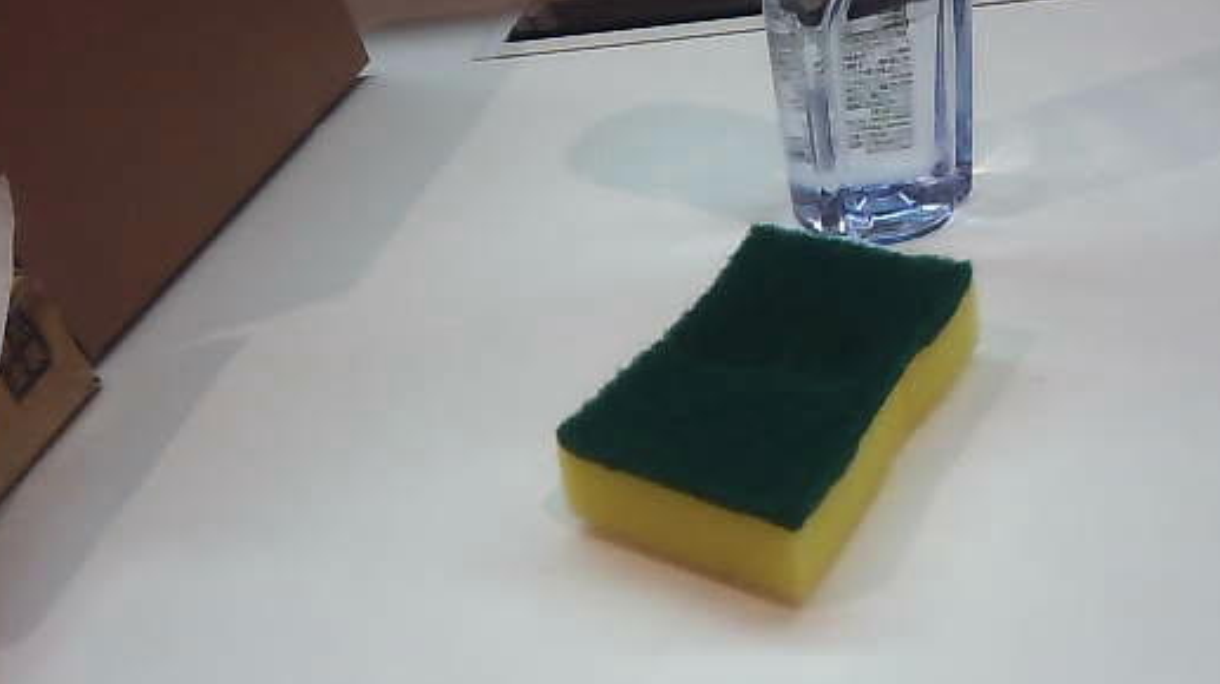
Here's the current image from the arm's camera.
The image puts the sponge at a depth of 259 millimetres.
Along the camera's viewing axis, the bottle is 311 millimetres out.
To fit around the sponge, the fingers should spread 70 millimetres.
